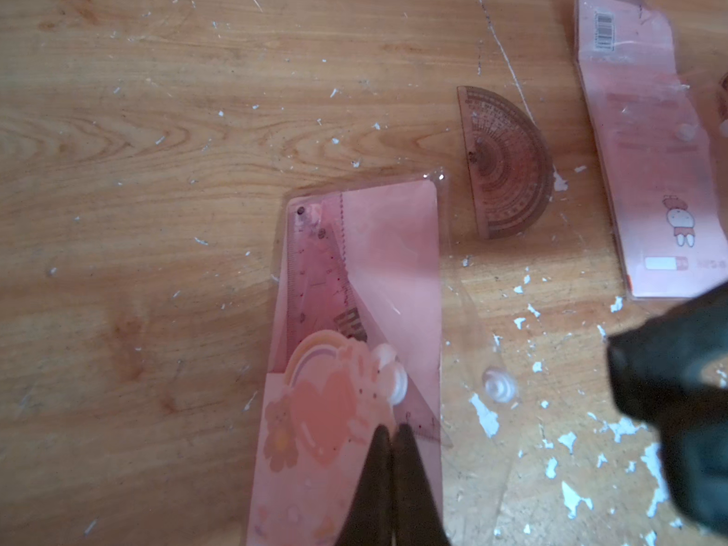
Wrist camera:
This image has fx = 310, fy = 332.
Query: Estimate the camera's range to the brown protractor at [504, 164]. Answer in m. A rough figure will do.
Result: 0.19 m
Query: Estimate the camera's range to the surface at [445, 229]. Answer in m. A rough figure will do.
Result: 0.17 m
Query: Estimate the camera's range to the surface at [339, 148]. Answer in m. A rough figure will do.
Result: 0.18 m
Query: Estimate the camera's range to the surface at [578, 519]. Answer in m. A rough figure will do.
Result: 0.14 m
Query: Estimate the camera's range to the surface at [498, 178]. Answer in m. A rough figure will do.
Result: 0.18 m
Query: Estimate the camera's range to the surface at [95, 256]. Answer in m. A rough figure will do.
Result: 0.16 m
